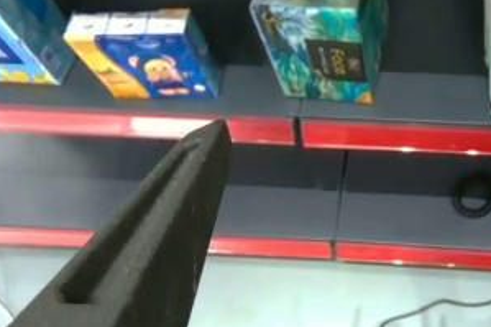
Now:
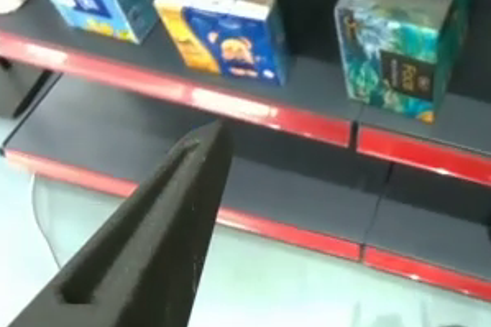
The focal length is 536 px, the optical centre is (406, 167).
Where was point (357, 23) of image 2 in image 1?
[275, 17]
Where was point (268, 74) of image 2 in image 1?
[199, 88]
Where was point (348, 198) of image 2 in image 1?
[309, 198]
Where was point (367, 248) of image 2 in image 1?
[338, 244]
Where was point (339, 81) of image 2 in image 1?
[271, 81]
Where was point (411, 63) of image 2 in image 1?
[337, 46]
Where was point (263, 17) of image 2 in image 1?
[181, 30]
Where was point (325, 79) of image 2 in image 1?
[258, 82]
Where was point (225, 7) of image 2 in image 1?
[140, 28]
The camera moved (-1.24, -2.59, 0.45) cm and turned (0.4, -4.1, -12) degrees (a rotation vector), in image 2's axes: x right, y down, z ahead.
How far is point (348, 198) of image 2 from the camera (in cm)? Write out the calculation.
Same point in image 1: (309, 198)
Lens distortion: small
With the camera's turn undone = (309, 198) rotated by (-0.4, 4.1, 12) degrees = (343, 185)
Shift in y = 185 - 198 = -13 px
Pixels from centre = 185 - 167 = 18 px
Depth = (focal length · move down - pixels from centre · move ahead) / shift = (536 · (-2.59) - 18 · 0.45) / (-13) = (-1388.24 - 8.1) / (-13) = -1396.34 / (-13) = 107.4 cm
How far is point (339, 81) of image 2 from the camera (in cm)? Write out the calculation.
Same point in image 1: (271, 81)
Lens distortion: small
With the camera's turn undone = (271, 81) rotated by (-0.4, 4.1, 12) degrees = (331, 64)
Shift in y = 64 - 81 = -17 px
Pixels from centre = 64 - 167 = -103 px
Depth = (focal length · move down - pixels from centre · move ahead) / shift = (536 · (-2.59) - (-103) · 0.45) / (-17) = (-1388.24 - (-46.35)) / (-17) = -1341.89 / (-17) = 78.9 cm
